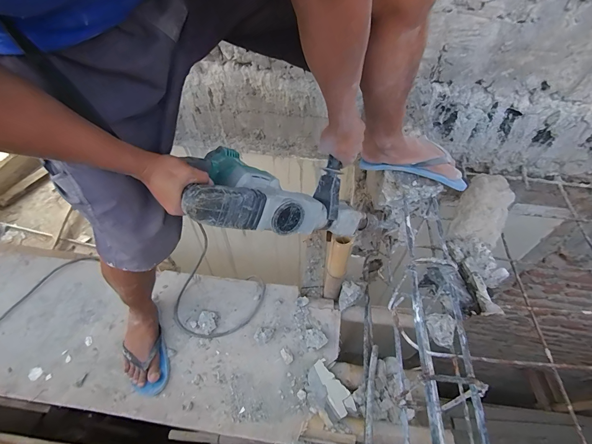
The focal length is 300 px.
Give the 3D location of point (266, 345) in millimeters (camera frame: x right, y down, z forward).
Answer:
(-84, 349, 837)

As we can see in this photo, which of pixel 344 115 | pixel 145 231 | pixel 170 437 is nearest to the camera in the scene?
pixel 344 115

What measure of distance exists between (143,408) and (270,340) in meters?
0.352

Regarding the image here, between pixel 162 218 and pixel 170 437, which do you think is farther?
pixel 170 437

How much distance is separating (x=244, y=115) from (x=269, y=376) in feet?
2.648

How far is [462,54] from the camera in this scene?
763 millimetres

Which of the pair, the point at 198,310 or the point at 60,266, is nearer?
the point at 198,310

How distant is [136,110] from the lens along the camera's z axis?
0.422m

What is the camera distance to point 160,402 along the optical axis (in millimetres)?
755

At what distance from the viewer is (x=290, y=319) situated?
0.888 m

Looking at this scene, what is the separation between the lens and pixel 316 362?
0.802 meters

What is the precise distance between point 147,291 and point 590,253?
1.715m

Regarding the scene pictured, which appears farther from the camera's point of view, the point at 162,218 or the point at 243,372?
the point at 243,372

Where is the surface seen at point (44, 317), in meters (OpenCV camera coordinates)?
(-0.751, 0.285, 0.886)

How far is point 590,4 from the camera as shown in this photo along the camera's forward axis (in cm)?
64.0

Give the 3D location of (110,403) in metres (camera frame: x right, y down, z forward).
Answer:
(-0.471, 0.461, 0.753)

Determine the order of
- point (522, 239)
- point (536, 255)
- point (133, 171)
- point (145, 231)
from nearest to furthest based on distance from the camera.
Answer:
point (133, 171), point (145, 231), point (522, 239), point (536, 255)

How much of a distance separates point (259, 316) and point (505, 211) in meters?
0.756

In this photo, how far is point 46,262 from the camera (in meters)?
1.009

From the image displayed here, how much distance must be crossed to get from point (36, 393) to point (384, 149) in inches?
42.15

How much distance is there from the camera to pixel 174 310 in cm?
91.2

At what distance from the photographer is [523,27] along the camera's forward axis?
0.692m

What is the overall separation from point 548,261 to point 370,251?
41.23 inches
